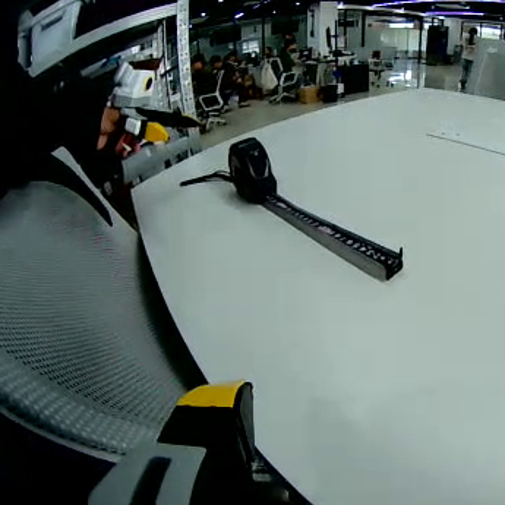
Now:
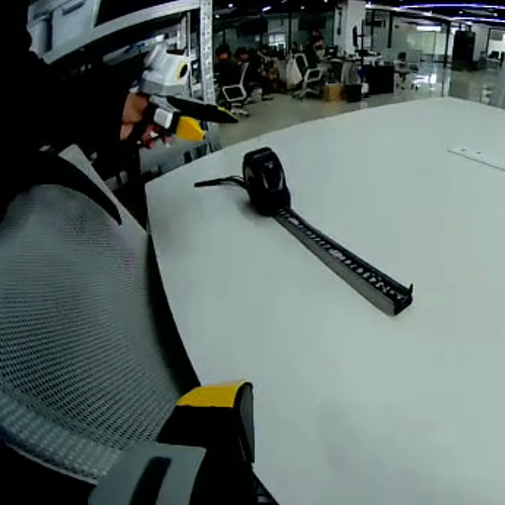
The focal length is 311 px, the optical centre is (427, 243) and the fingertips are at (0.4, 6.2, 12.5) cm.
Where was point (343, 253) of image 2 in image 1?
[332, 229]
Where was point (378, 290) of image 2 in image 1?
[369, 258]
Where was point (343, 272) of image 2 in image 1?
[333, 246]
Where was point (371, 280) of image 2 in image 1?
[361, 249]
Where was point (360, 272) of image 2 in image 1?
[350, 244]
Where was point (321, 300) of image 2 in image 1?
[311, 275]
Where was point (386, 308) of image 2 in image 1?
[378, 274]
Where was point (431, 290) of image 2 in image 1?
[420, 257]
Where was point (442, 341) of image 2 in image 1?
[435, 303]
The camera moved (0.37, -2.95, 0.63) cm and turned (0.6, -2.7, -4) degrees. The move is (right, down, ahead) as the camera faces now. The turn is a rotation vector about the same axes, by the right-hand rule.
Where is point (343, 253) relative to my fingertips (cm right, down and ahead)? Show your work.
Same point in image 1: (332, 229)
Lens distortion: small
Without the rotation = (332, 229) rotated by (-0.6, 2.7, 4) degrees = (349, 226)
Shift in y = 226 - 253 = -27 px
Pixels from centre = 226 - 243 = -17 px
Depth = (focal length * move down - pixels from centre * move ahead) / shift = (311 * (-2.95) - (-17) * 0.63) / (-27) = (-917.45 - (-10.71)) / (-27) = -906.74 / (-27) = 33.6 cm
Right of the camera: about -9.3 cm
Down from the camera: about 1.2 cm
From the fingertips = (right, down, depth) - fingertips = (-9.3, 1.2, 33.6) - (0.4, 6.2, 12.5) = (-9.7, -5.0, 21.1) cm
If I closed now, would that point be between the fingertips? no
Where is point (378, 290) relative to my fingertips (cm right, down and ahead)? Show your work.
Same point in image 1: (369, 258)
Lens distortion: small
Without the rotation = (369, 258) rotated by (-0.6, 2.7, 4) degrees = (383, 258)
Shift in y = 258 - 290 = -32 px
Pixels from centre = 258 - 243 = 15 px
Depth = (focal length * move down - pixels from centre * move ahead) / shift = (311 * (-2.95) - 15 * 0.63) / (-32) = (-917.45 - 9.45) / (-32) = -926.9 / (-32) = 29.0 cm
Right of the camera = (x - centre x) * depth / focal length = (378 - 427) * 29.0 / 311 = -4.6 cm
Down from the camera = (y - centre y) * depth / focal length = (290 - 243) * 29.0 / 311 = 4.4 cm
From the fingertips = (right, down, depth) - fingertips = (-4.6, 4.4, 29.0) - (0.4, 6.2, 12.5) = (-5.0, -1.8, 16.5) cm
If I closed now, would that point be between the fingertips? no
